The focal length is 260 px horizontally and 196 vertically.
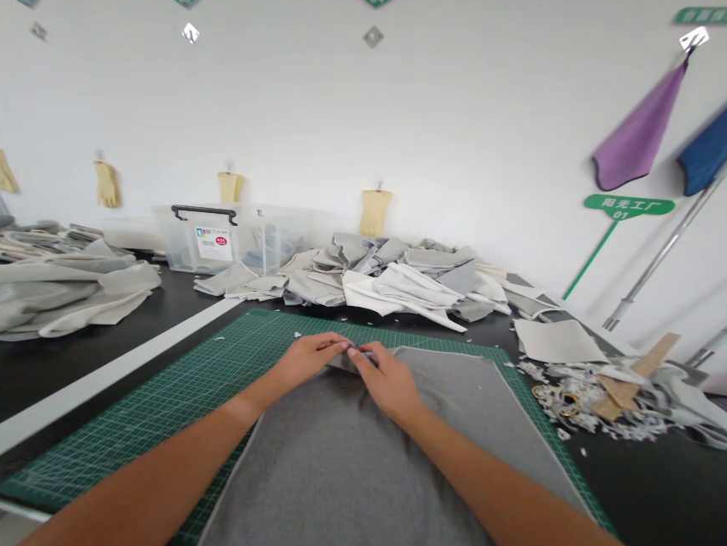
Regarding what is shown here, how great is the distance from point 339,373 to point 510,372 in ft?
1.104

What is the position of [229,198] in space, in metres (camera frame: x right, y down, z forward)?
(-0.706, -0.520, 1.363)

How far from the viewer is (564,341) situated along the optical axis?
0.622m

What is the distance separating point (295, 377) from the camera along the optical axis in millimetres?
347

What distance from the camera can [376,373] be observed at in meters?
0.368

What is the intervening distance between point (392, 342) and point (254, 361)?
0.934 feet

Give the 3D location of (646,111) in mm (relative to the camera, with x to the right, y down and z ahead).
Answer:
(952, -720, 926)

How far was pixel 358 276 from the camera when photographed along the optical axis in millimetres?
756

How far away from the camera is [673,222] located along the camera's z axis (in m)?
1.139

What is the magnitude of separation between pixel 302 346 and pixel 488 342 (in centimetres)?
45.4

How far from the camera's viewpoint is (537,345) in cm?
61.0

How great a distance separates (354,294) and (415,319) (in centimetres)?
19.6

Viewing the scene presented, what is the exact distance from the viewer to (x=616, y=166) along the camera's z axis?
3.405ft

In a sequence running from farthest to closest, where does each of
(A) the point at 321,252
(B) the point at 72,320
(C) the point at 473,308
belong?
(A) the point at 321,252 → (C) the point at 473,308 → (B) the point at 72,320

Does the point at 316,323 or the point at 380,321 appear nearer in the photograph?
the point at 316,323

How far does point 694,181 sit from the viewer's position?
1018 millimetres

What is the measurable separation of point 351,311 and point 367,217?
28.81 inches

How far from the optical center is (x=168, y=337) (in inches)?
19.79

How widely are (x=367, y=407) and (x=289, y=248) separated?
2.844 feet

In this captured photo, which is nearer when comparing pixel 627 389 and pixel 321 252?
pixel 627 389

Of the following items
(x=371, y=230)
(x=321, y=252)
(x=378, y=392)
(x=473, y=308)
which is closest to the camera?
(x=378, y=392)

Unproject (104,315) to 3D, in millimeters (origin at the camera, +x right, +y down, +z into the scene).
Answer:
(-560, 122, 537)
